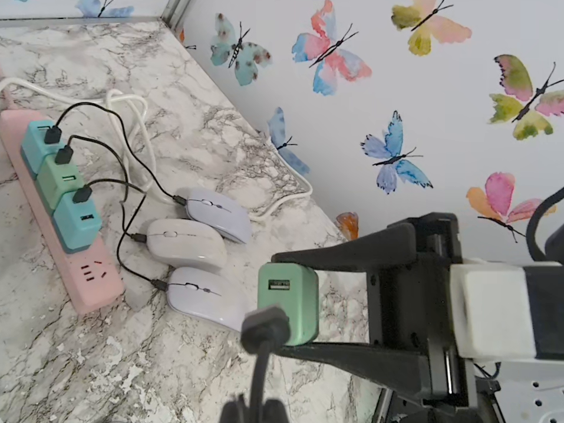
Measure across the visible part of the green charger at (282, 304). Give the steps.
Real size ≈ 3.3 cm
Edges: (257, 304), (318, 304)
Size in pixels = 318 - 257 = 61 px
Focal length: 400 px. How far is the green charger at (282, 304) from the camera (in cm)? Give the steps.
Depth = focal length · real size / size in pixels = 400 · 3.3 / 61 = 21.6 cm
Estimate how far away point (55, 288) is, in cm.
39.2
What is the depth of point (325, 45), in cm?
72.9
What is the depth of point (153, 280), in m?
0.454
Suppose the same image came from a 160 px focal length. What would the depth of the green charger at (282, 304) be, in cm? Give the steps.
Depth = focal length · real size / size in pixels = 160 · 3.3 / 61 = 8.7 cm
